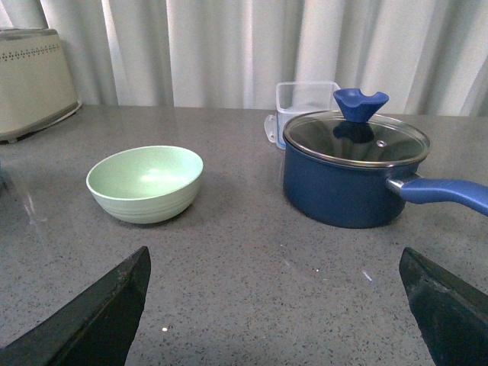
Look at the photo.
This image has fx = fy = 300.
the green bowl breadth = 13 cm
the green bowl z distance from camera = 42 cm
